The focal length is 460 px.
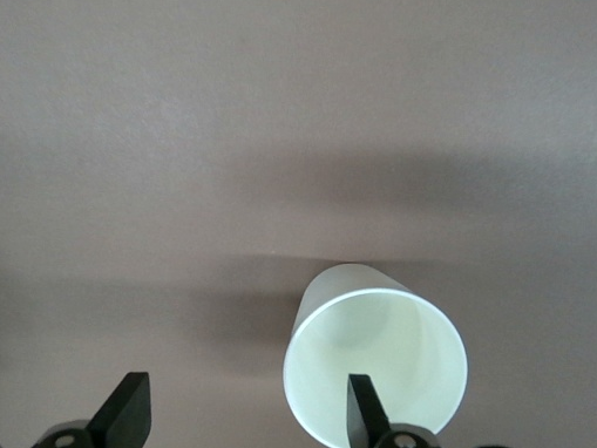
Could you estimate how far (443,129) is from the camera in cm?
25.6

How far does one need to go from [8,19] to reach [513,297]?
12.79 inches

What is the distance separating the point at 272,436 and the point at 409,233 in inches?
6.05

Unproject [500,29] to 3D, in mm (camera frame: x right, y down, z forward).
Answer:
(107, -103, 249)

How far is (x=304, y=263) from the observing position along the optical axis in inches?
10.48

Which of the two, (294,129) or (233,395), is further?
(233,395)

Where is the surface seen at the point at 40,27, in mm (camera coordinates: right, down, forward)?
(-140, -107, 240)

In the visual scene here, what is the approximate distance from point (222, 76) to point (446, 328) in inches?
6.74

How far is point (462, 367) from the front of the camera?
0.637 feet

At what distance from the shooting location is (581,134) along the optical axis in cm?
25.9

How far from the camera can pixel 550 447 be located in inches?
11.45

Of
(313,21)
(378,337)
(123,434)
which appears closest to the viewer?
(123,434)

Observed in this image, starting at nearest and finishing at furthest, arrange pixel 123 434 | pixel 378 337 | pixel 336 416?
pixel 123 434
pixel 336 416
pixel 378 337

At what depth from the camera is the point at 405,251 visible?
0.267m

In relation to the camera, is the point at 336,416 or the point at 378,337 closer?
the point at 336,416

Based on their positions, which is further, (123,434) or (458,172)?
(458,172)

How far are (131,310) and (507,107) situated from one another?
0.244 meters

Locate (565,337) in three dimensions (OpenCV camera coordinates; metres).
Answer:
(0.161, 0.068, 0.279)

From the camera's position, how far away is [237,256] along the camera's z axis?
0.867 feet

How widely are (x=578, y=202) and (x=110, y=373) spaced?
29.6 cm

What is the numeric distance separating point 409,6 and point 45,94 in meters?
0.204

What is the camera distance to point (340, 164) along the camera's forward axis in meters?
0.258

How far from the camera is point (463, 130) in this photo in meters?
0.257
